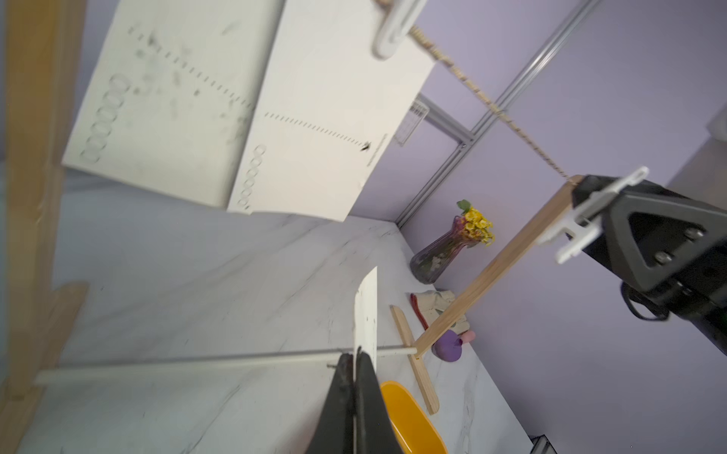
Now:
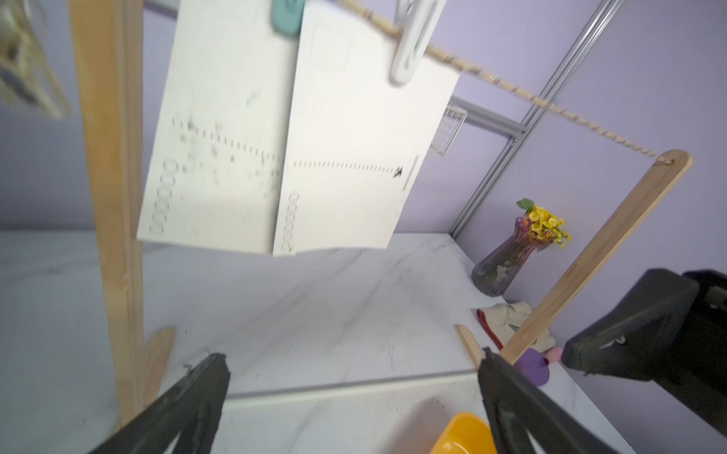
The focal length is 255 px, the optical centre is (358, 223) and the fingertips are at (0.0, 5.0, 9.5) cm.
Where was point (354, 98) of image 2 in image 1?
[336, 59]
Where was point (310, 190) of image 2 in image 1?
[277, 146]
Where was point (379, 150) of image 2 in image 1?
[352, 120]
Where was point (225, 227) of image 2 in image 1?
[177, 169]
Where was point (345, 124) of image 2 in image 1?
[323, 85]
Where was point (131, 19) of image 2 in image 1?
out of view
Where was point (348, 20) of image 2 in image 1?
out of view
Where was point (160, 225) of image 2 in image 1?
[96, 152]
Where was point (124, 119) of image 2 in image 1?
[64, 11]
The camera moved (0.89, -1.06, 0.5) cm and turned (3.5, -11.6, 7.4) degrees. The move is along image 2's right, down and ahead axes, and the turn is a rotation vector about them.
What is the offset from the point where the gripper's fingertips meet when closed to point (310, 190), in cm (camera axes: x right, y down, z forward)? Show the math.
Same point in image 1: (277, 146)
Lens distortion: small, but non-square pixels can throw off triangulation
Estimated depth ≈ 16.6 cm
Right of the camera = (x - centre x) · depth / focal length = (310 - 358) · 16.6 / 255 = -3.1 cm
Down from the camera = (y - centre y) · depth / focal length = (190 - 223) · 16.6 / 255 = -2.1 cm
Offset = (right, down, depth) - fingertips = (-3.1, -2.1, 16.6) - (0.0, 5.0, 9.5) = (-3.1, -7.1, 7.1) cm
Is that point where the fingertips would close? no
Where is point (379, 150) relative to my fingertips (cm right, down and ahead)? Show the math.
Same point in image 1: (352, 120)
Lens distortion: small, but non-square pixels can throw off triangulation
Estimated depth ≈ 16.9 cm
Right of the camera ≈ 1.5 cm
Down from the camera ≈ -4.6 cm
Offset = (right, down, depth) - fingertips = (1.5, -4.6, 16.9) - (0.0, 5.0, 9.5) = (1.5, -9.6, 7.4) cm
Is that point where the fingertips would close? no
